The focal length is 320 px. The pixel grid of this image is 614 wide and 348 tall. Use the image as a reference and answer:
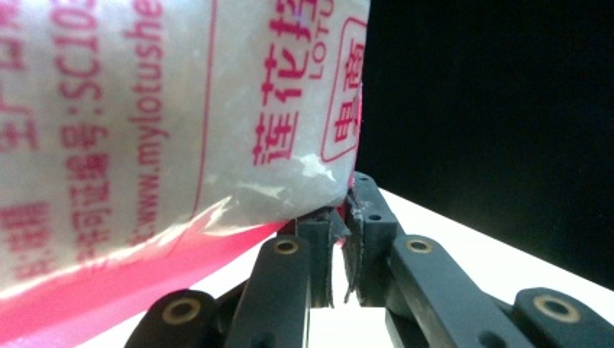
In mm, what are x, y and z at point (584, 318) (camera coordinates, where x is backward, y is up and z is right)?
(-52, -24, 46)

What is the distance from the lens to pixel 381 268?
0.264ft

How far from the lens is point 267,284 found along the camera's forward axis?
0.195ft

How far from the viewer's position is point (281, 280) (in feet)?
0.198

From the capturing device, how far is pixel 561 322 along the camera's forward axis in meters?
0.051

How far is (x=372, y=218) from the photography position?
0.262 ft

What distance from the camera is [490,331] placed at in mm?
48

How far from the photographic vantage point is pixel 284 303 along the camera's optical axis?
5.5cm

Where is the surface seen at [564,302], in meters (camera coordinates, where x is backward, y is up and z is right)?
(-0.056, -0.023, 0.046)

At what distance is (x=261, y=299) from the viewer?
56 millimetres

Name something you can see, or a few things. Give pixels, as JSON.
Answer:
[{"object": "printed film", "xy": [146, 131]}]
